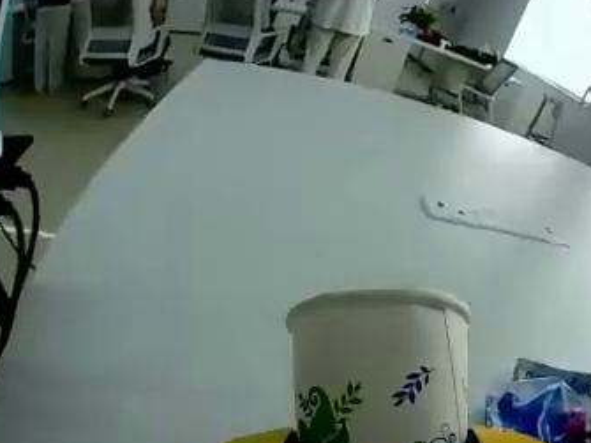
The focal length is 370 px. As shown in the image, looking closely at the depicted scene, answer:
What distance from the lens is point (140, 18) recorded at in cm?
203.0

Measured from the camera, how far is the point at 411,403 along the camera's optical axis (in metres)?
0.082

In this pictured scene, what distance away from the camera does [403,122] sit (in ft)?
2.601

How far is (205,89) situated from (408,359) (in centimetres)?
74.4

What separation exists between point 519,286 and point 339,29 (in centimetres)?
248.3

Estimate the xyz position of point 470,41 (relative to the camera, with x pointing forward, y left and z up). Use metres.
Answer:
(4.444, -2.296, 2.665)

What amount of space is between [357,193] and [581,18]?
3.954 m

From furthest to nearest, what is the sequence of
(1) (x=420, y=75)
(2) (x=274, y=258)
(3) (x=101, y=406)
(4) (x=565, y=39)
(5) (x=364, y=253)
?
(1) (x=420, y=75), (4) (x=565, y=39), (5) (x=364, y=253), (2) (x=274, y=258), (3) (x=101, y=406)

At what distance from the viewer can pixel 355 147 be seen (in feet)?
2.019

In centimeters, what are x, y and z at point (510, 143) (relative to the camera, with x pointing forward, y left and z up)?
(91.4, -59.4, 24.0)

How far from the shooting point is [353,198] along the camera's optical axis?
1.575 ft

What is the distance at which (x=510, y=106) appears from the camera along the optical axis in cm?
304.7

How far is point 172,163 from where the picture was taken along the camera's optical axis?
47.5 cm

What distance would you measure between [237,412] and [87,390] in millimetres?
116

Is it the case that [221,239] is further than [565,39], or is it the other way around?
[565,39]

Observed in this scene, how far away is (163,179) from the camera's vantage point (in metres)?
0.444

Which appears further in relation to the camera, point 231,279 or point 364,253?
point 364,253

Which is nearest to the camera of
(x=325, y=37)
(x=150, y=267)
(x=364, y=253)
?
(x=150, y=267)

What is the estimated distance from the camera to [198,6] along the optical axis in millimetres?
4022

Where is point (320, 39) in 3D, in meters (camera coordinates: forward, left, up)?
(2.496, -0.115, 1.329)

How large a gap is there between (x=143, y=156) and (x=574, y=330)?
606 millimetres

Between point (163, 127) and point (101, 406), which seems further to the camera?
point (163, 127)

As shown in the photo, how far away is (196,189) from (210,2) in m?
2.459
